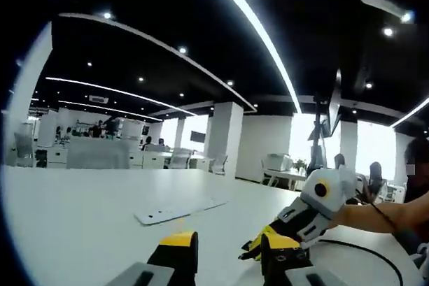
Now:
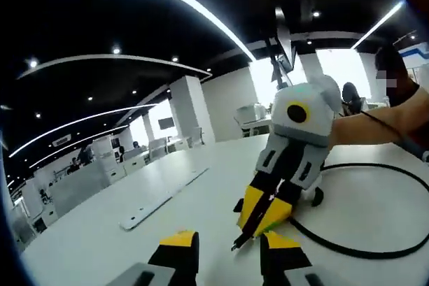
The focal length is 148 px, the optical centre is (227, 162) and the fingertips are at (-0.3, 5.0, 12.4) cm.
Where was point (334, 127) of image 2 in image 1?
[343, 209]
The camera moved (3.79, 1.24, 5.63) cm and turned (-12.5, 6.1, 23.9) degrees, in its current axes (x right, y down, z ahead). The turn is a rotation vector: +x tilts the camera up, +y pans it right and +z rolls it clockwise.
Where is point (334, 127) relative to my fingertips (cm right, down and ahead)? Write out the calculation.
In image 1: (343, 209)
Lens distortion: too large to triangulate
Estimated depth ≈ 19.3 cm
Right of the camera ≈ 17.8 cm
Down from the camera ≈ -5.7 cm
Offset = (right, down, depth) - fingertips = (17.8, -5.7, 19.3) - (-0.3, 5.0, 12.4) = (18.1, -10.7, 6.9) cm
Between the fingers? no
